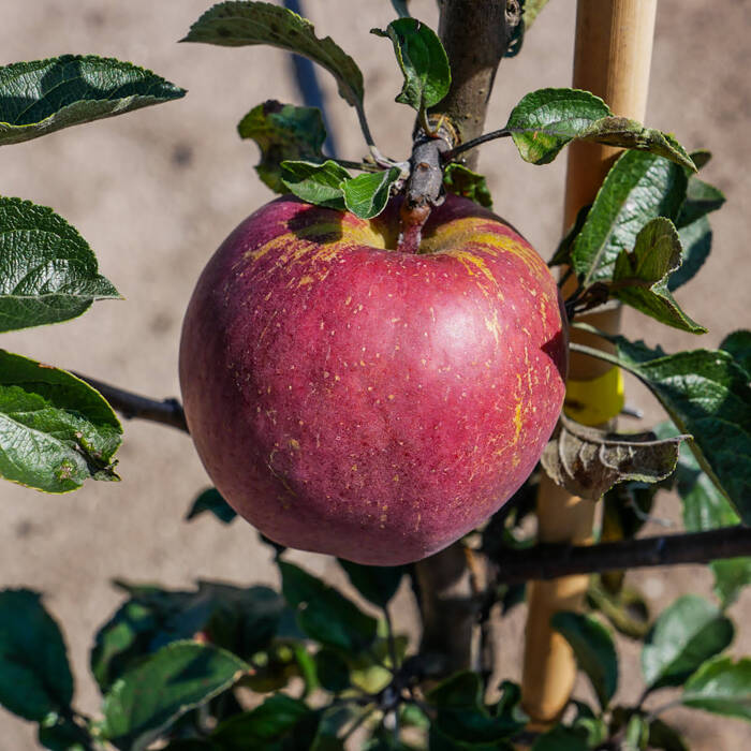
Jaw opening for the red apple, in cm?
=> 8.0 cm.
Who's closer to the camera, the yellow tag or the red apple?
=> The red apple.
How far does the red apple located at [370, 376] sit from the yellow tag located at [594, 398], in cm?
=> 10.0 cm.
